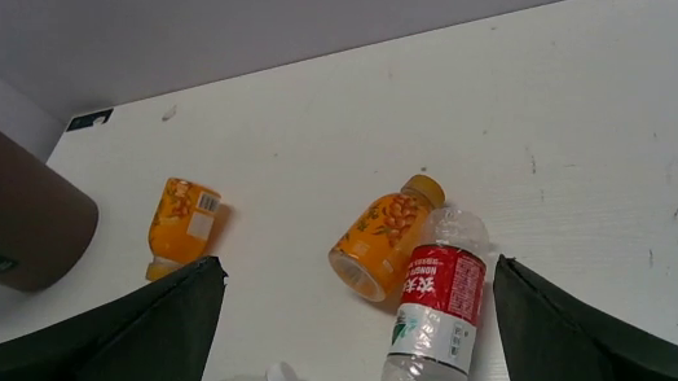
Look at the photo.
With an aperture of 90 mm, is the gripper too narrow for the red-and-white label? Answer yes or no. no
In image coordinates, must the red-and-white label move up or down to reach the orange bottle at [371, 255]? up
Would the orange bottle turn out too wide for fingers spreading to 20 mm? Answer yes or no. yes
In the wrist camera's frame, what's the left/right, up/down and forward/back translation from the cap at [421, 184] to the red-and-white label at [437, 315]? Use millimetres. 5 right; 102 down; 97 back
